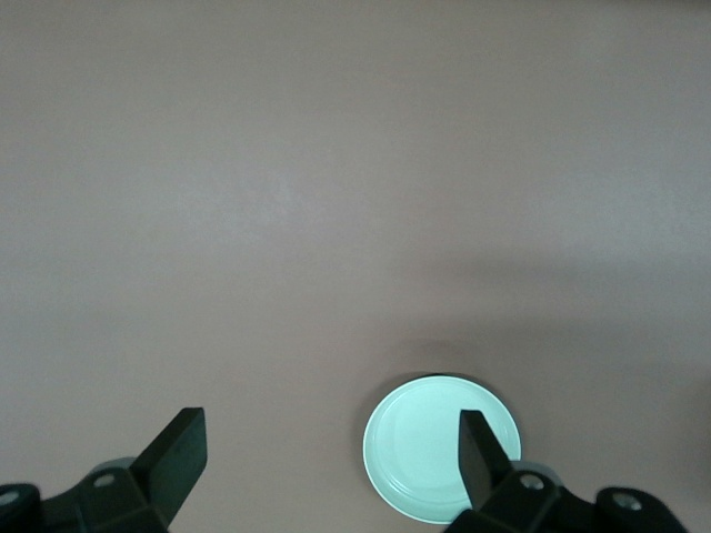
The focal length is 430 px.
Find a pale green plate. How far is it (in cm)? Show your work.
Location: (411, 439)
Edges: (382, 497), (489, 392)
Size in the image = √((489 - 382)² + (497 - 392)²) = 150 px
Actual size ≈ 18.6 cm
Distance = focal length × actual size / size in the image = 430 × 18.6 / 150 = 53.3 cm
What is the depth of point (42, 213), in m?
0.547
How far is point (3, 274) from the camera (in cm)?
52.9
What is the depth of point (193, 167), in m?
0.534
